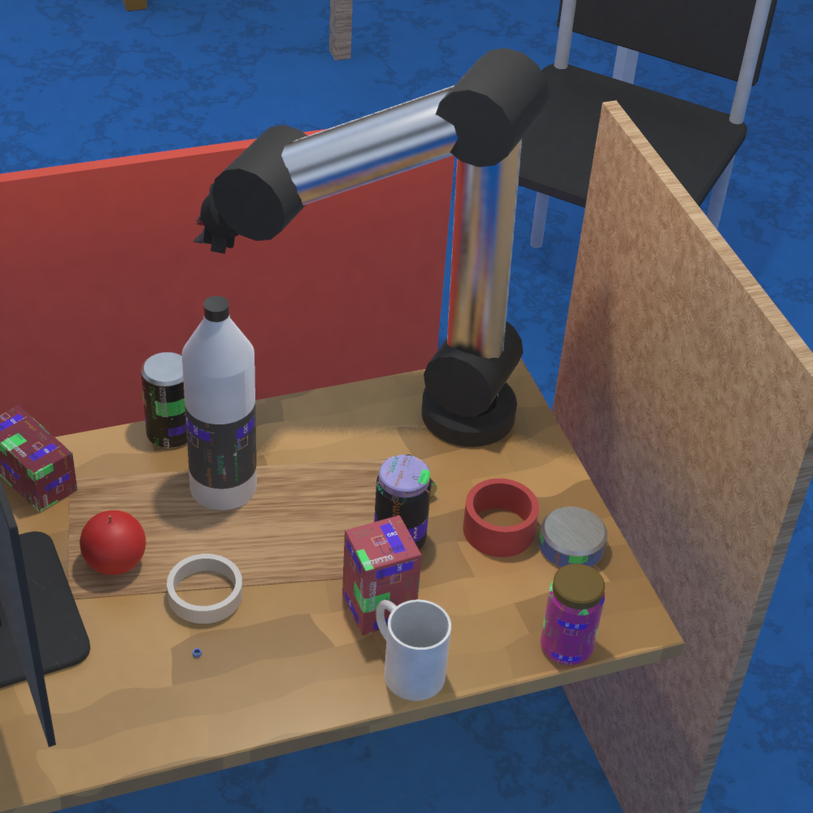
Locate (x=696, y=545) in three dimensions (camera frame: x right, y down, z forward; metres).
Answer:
(0.375, 0.180, 1.989)

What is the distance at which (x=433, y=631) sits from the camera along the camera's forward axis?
1813 mm

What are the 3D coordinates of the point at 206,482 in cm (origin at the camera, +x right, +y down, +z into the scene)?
(-25.7, 9.7, 197.2)

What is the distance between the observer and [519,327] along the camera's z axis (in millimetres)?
3267

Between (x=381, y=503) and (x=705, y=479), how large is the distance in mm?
407

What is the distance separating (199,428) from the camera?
1.91 m

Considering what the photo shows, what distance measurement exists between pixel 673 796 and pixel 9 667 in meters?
0.98

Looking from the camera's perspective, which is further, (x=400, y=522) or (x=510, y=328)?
(x=510, y=328)

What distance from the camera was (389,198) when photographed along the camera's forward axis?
2.42 m

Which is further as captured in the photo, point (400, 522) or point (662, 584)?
point (662, 584)

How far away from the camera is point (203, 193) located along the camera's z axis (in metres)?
2.30

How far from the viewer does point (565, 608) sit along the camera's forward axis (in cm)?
178.2

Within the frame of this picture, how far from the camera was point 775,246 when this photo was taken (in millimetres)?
3525

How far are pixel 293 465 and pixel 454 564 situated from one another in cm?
26.9

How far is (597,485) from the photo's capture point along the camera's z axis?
89.59 inches

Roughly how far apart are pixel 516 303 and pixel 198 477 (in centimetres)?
147.6

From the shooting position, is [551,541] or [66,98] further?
[66,98]

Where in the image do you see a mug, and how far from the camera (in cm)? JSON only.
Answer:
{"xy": [410, 663], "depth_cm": 175.3}
